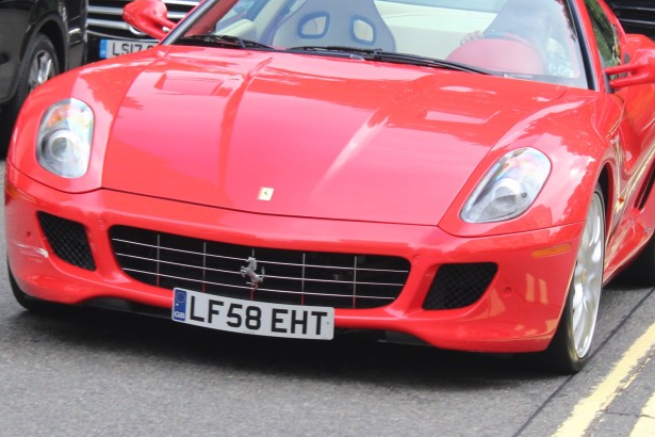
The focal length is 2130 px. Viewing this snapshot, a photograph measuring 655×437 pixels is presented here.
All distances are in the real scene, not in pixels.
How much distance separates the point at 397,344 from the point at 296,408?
102 cm

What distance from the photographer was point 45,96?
23.3 ft

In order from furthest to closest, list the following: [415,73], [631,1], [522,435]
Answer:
[631,1], [415,73], [522,435]

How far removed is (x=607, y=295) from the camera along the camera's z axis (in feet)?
28.5

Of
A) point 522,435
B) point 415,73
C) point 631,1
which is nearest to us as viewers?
point 522,435

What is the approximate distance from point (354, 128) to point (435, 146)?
26cm

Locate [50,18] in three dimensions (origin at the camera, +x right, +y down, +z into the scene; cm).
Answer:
(-160, -116, 1227)

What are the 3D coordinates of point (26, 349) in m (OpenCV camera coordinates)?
(-0.96, 0.42, 6.79)

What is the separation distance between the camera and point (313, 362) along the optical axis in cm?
683

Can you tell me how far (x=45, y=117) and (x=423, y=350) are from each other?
1.47 m

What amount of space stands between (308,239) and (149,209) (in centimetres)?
52

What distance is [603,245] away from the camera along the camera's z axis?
7.26 meters

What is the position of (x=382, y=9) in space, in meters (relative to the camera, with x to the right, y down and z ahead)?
(0.21, -0.78, 7.96)

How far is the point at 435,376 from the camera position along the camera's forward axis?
22.2 feet

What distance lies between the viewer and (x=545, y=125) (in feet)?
22.9

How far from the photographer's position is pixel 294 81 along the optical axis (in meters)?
7.16

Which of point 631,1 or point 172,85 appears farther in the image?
point 631,1

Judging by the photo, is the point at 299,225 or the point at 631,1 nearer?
the point at 299,225

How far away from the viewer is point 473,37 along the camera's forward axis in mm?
7843

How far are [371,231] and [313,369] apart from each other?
58 cm

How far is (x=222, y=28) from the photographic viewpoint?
7876 mm

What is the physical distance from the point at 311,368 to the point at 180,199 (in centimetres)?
70

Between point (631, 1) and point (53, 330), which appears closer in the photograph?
point (53, 330)
